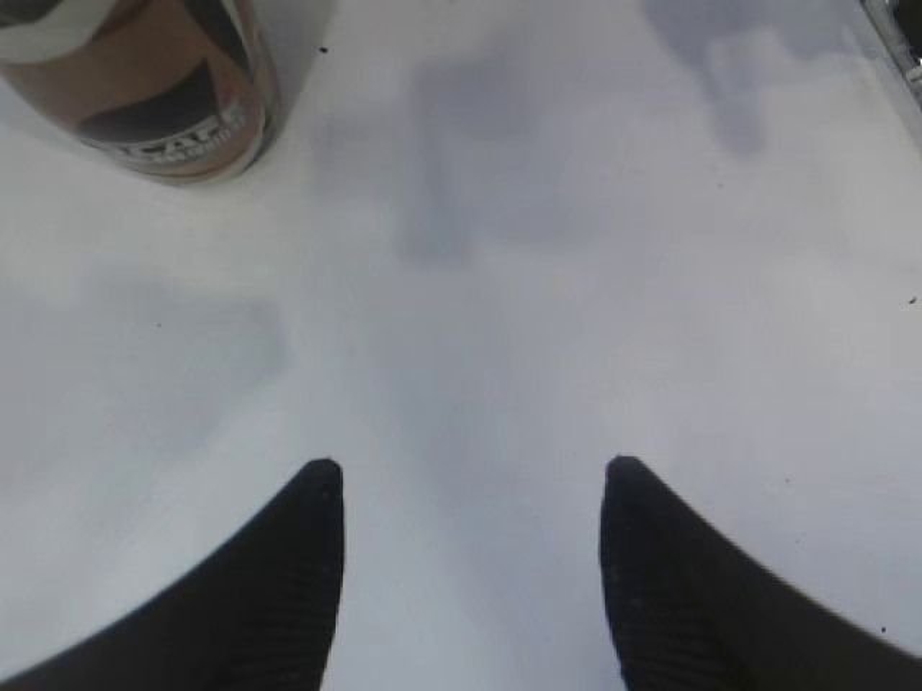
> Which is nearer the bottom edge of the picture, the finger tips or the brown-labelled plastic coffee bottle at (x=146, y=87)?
The finger tips
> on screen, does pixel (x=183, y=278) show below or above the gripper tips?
Above
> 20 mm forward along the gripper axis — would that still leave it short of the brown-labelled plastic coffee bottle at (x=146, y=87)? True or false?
True
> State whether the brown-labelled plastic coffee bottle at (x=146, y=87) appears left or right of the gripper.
Left
